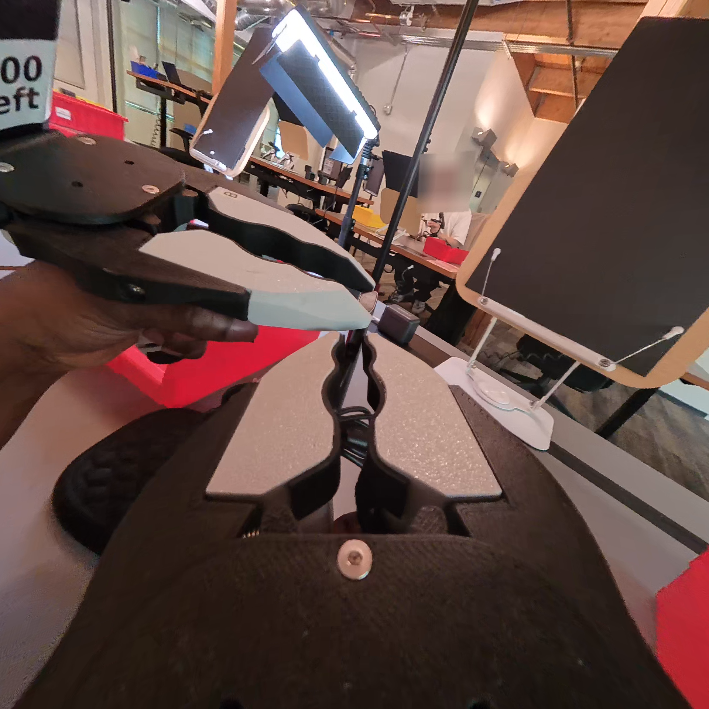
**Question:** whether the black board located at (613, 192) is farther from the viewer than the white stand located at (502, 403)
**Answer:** No

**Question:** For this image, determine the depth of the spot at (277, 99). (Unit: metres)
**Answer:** 2.368 metres

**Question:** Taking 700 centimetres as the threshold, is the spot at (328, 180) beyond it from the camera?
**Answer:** No

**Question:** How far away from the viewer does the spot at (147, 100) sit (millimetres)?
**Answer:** 4458 millimetres

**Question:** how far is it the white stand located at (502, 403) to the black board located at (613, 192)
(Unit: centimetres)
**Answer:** 36.1 centimetres

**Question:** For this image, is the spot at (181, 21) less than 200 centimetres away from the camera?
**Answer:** No

